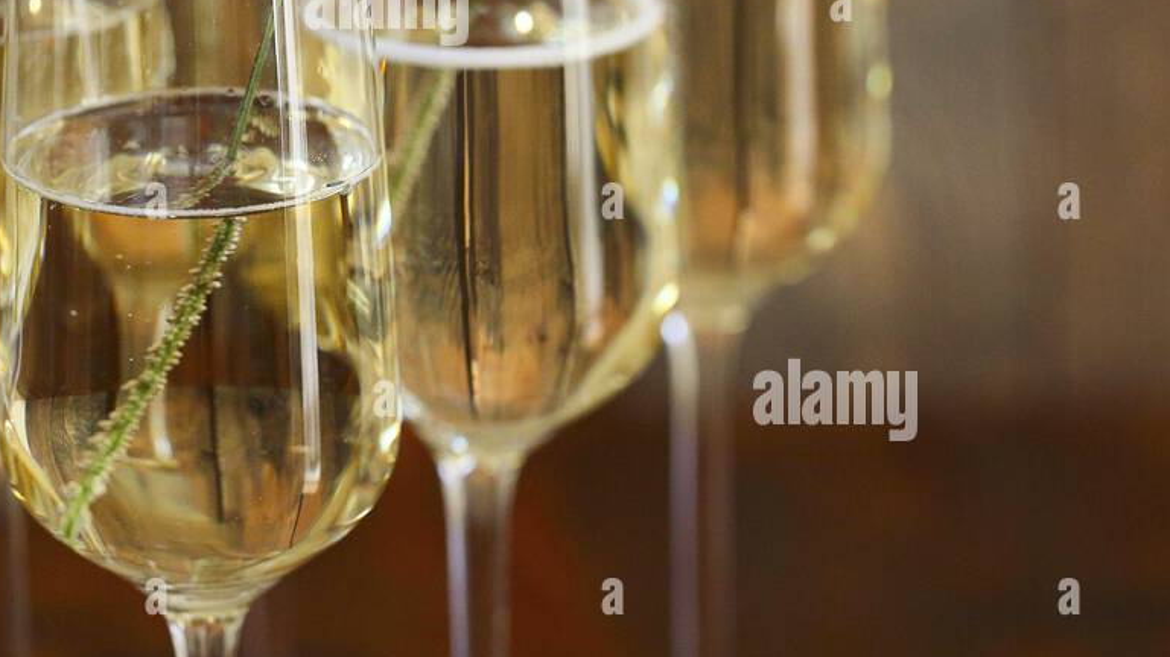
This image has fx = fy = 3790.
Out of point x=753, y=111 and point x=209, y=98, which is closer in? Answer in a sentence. Comparing how far point x=753, y=111 and point x=209, y=98 are from the camera, the nearer is point x=209, y=98.
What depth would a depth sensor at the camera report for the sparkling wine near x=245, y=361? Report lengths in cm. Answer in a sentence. The estimated depth of the sparkling wine near x=245, y=361 from the camera is 52.8 centimeters.
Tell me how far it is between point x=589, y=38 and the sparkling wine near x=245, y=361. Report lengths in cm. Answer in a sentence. The segment joining point x=589, y=38 and the sparkling wine near x=245, y=361 has a length of 9.9 centimeters.
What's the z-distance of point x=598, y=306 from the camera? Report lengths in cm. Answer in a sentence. Looking through the camera, point x=598, y=306 is about 60.1 centimeters away.
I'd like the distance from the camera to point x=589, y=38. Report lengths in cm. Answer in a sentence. The distance from the camera to point x=589, y=38 is 59.9 centimeters.
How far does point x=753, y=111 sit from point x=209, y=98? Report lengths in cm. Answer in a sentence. Between point x=209, y=98 and point x=753, y=111, the distance is 19.9 centimeters.
